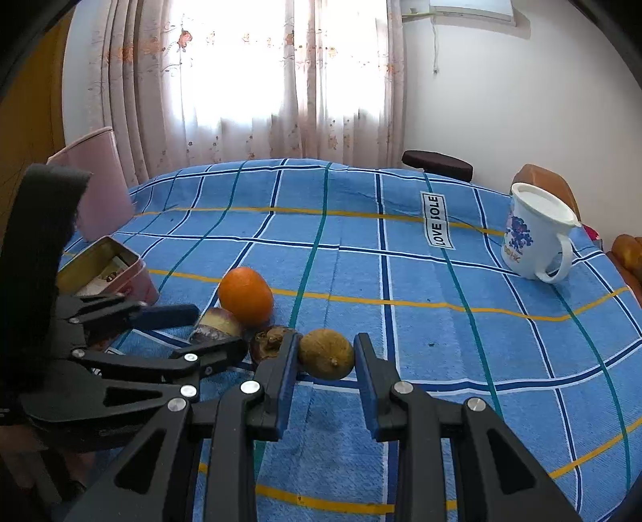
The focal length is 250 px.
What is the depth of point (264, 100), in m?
1.05
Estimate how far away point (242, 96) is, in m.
0.95
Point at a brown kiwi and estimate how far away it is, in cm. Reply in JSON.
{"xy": [326, 354], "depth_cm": 11.0}
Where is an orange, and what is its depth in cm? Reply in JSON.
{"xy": [246, 296], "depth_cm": 16.5}
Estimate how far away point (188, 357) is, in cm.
10.3
